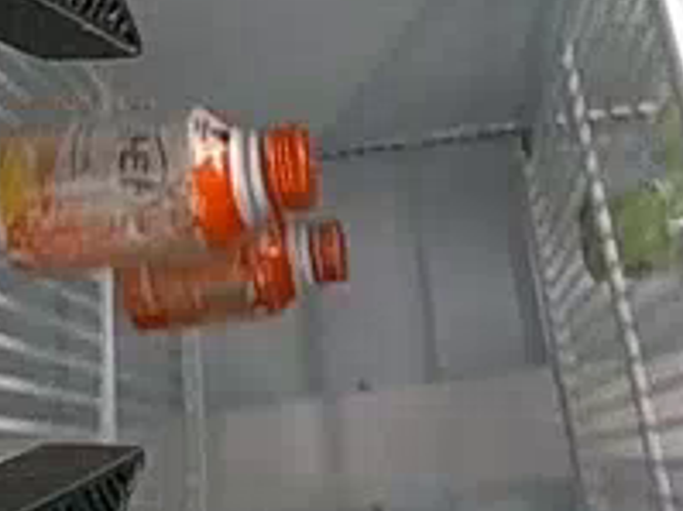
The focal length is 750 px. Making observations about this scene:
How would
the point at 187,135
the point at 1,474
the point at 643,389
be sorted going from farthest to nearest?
1. the point at 643,389
2. the point at 187,135
3. the point at 1,474

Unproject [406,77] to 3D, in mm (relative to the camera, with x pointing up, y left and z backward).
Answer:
(121, -45, -501)

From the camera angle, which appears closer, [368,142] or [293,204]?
[293,204]

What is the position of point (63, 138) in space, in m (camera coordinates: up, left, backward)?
(0.046, 0.109, -0.302)

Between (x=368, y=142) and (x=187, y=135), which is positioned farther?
(x=368, y=142)

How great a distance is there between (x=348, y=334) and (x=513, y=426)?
148 mm

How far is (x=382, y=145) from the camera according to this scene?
23.65 inches

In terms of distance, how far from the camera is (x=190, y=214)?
11.85 inches

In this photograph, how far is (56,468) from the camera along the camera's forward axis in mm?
161

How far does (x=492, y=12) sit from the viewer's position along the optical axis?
0.435 meters

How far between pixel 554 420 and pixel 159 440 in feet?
0.970

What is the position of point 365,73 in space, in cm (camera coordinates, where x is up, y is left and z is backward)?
(12.0, -1.7, -49.0)

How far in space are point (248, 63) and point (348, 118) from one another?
0.346 ft

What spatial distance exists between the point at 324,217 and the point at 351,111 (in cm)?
11.4

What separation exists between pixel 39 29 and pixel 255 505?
0.461 metres

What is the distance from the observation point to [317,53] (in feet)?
1.522

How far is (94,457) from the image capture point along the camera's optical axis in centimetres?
16.9

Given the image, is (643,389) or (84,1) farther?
(643,389)

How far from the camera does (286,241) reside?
432 mm

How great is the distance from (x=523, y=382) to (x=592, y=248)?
154 millimetres

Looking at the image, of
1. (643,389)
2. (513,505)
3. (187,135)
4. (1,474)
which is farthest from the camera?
(513,505)

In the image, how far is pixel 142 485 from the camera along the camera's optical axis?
0.570 metres

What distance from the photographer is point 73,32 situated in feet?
0.529
